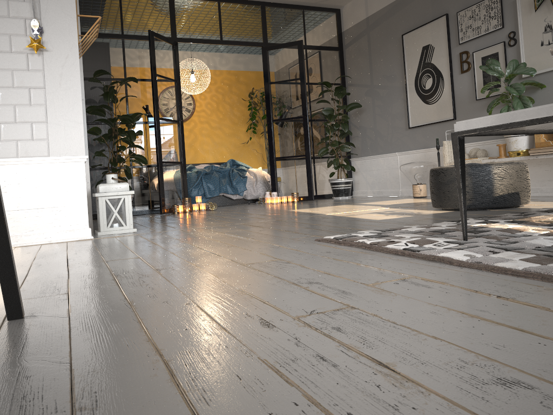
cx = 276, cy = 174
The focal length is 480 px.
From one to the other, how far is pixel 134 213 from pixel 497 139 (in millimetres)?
4436

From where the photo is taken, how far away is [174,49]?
6.49 meters

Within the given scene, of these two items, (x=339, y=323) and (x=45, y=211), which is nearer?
(x=339, y=323)

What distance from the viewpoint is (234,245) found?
2.48 m

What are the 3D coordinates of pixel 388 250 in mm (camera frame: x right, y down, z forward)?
(442, 300, 1886)

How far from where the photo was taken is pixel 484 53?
5.08 m

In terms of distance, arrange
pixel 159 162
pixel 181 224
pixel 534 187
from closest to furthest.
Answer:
pixel 181 224, pixel 534 187, pixel 159 162

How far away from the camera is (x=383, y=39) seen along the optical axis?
21.9 feet

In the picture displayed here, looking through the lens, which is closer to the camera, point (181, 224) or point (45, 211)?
point (45, 211)

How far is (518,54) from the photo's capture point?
4741 millimetres

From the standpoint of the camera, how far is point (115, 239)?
328 cm

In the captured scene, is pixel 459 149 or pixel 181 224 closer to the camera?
pixel 459 149

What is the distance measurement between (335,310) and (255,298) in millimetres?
278

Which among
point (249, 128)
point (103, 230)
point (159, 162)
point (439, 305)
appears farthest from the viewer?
point (249, 128)

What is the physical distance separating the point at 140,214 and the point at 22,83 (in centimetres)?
320

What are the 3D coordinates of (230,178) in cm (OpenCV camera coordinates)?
(-71, 5, 732)

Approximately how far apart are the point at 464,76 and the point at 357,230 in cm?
340

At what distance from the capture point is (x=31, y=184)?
3283 mm

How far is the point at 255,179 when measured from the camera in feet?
24.6

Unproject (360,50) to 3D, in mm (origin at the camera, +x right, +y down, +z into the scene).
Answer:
(1265, -1871, 7197)

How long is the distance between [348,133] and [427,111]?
1.31m

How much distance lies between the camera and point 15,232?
10.6 feet

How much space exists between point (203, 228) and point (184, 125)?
19.3ft
